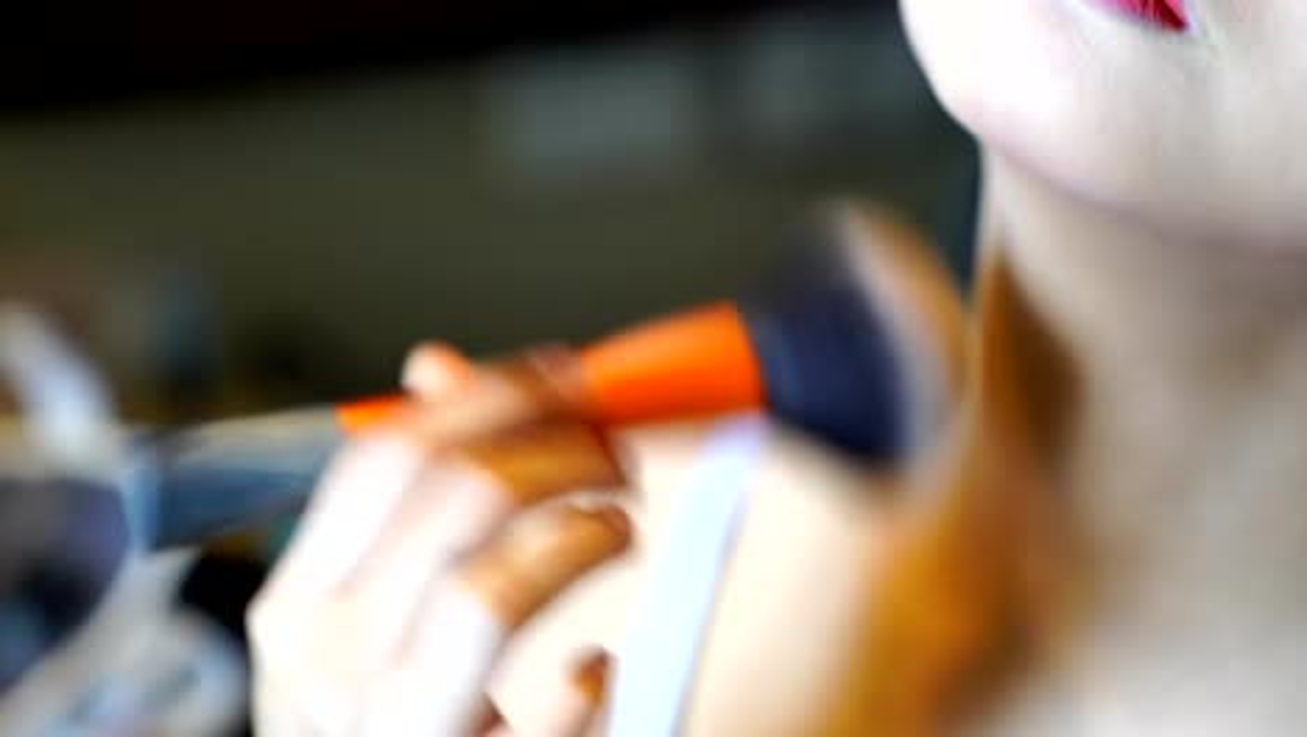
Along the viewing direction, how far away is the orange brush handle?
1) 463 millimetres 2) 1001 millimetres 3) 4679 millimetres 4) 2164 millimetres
1
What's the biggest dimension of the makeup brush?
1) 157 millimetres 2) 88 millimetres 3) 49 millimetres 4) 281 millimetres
1
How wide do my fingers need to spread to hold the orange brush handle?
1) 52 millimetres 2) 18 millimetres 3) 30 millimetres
2
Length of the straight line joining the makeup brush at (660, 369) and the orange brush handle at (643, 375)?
3 millimetres
